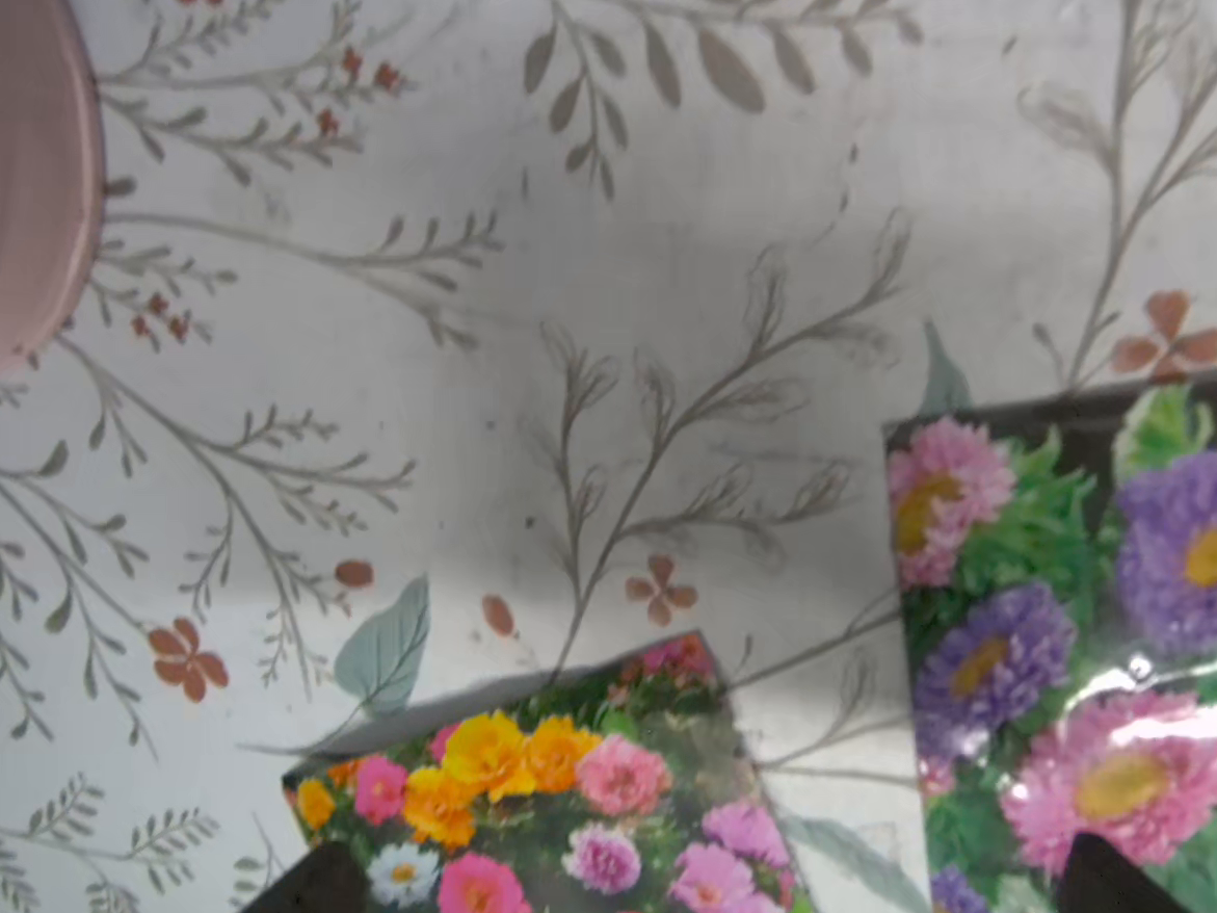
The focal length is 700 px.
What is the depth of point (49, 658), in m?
0.16
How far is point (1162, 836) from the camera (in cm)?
11.6
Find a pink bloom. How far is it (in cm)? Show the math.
Location: (951, 476)
Endpoints: (946, 419), (958, 552)
Apparent span = sqrt((958 - 946)^2 + (552 - 419)^2) = 134 px
True span: about 2.0 cm
Distance = focal length * true span / apparent span = 700 * 2.0 / 134 = 10.4 cm
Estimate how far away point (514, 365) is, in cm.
12.2
